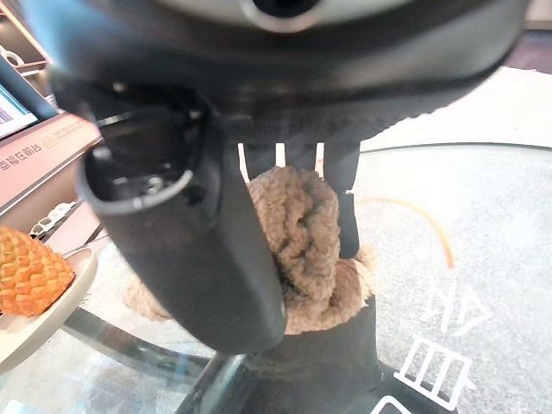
In camera coordinates, pixel (504, 266) has a depth of 0.116 m.
The z-distance from the camera to pixel (366, 254) is 0.115 m.
Pixel (504, 266) and pixel (222, 96) sit about 0.138 m from each other.
Seen from the camera, pixel (152, 136) lies at a depth of 0.052 m.
The distance from the camera to pixel (222, 96) is 0.051 m.
From pixel (445, 307) to pixel (366, 254) it is 0.044 m.
